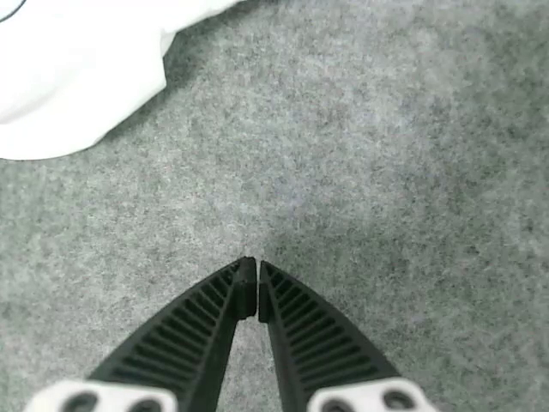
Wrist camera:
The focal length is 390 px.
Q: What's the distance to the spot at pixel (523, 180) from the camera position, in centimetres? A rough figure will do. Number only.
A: 13
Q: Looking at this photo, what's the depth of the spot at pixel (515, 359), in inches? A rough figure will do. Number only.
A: 5
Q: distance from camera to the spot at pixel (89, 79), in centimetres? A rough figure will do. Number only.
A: 14
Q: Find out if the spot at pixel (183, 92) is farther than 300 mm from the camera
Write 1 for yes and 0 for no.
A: 0
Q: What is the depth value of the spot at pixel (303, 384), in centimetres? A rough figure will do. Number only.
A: 8
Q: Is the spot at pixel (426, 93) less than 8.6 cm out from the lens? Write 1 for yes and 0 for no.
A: 0
